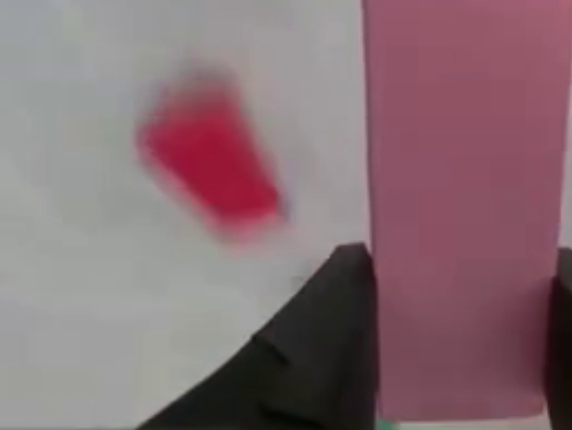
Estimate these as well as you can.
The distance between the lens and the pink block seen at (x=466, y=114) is 85 mm.
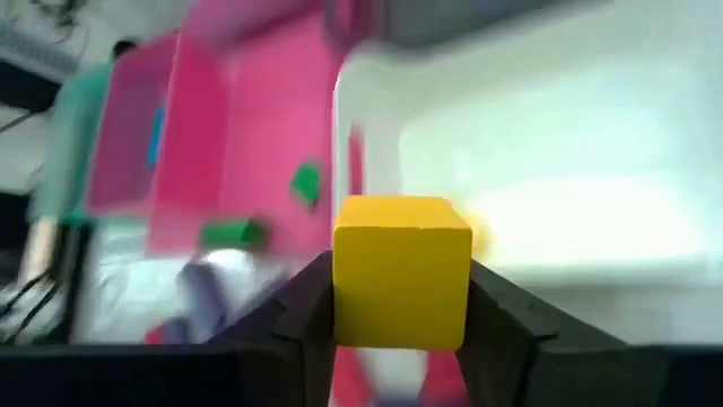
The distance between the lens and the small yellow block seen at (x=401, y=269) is 80 mm.
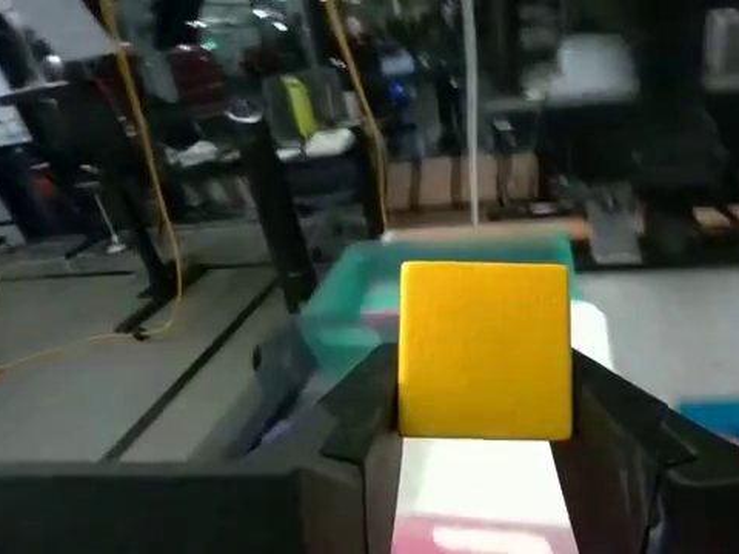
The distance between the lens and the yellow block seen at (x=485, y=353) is 85 mm.
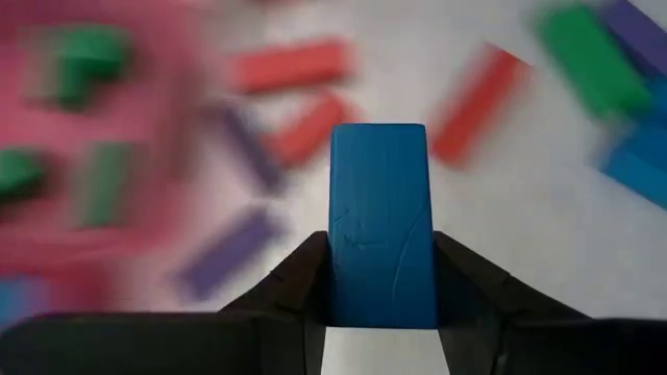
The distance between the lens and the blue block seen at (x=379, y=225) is 92 mm.
